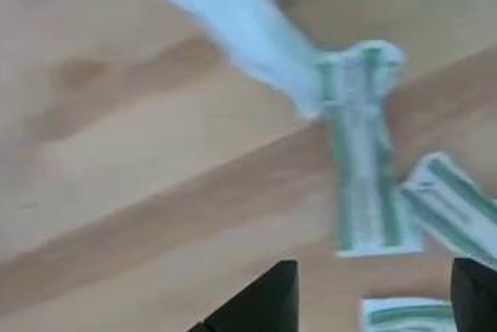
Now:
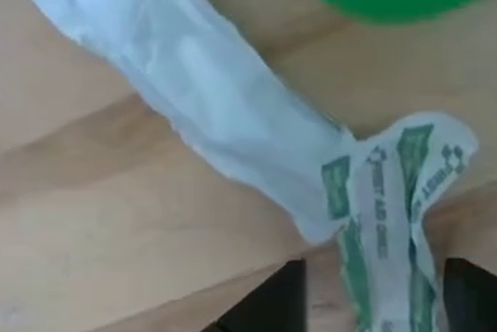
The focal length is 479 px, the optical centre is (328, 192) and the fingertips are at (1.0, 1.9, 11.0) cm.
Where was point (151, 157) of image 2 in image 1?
[210, 70]
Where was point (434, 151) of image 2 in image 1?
[381, 63]
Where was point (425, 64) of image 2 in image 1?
[371, 9]
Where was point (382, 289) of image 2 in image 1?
[352, 148]
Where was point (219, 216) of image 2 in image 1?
[250, 107]
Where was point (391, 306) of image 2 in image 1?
[362, 166]
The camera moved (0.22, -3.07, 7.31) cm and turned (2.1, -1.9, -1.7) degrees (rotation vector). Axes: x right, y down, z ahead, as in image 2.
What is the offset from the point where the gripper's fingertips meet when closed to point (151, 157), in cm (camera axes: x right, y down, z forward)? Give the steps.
Match in image 1: (210, 70)
Lens distortion: small
Without the rotation = (210, 70) rotated by (-2.1, 1.9, 1.7) degrees = (231, 86)
Shift in x = 231 - 151 = 80 px
Pixels from centre = 231 - 328 = -97 px
Depth = (focal length * move right - pixels from centre * move ahead) / shift = (479 * 0.22 - (-97) * 7.31) / 80 = (105.38 - (-709.07)) / 80 = 814.45 / 80 = 10.2 cm
Right of the camera = (x - centre x) * depth / focal length = (151 - 328) * 10.2 / 479 = -3.8 cm
Down from the camera = (y - centre y) * depth / focal length = (157 - 192) * 10.2 / 479 = -0.7 cm
Offset = (right, down, depth) - fingertips = (-3.8, -0.7, 10.2) - (1.0, 1.9, 11.0) = (-4.8, -2.6, -0.8) cm
Between the fingers? no
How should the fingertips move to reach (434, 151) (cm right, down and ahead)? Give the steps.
Match in image 1: (381, 63)
Lens distortion: small
Without the rotation = (381, 63) rotated by (-2.1, 1.9, 1.7) degrees = (400, 83)
Shift in y = 83 - 151 = -68 px
Pixels from centre = 83 - 192 = -109 px
Depth = (focal length * move down - pixels from centre * move ahead) / shift = (479 * (-3.07) - (-109) * 7.31) / (-68) = (-1470.53 - (-796.79)) / (-68) = -673.74 / (-68) = 9.9 cm
Right of the camera = (x - centre x) * depth / focal length = (434 - 328) * 9.9 / 479 = 2.2 cm
Down from the camera = (y - centre y) * depth / focal length = (151 - 192) * 9.9 / 479 = -0.8 cm
Offset = (right, down, depth) - fingertips = (2.2, -0.8, 9.9) - (1.0, 1.9, 11.0) = (1.2, -2.7, -1.1) cm
Between the fingers? no
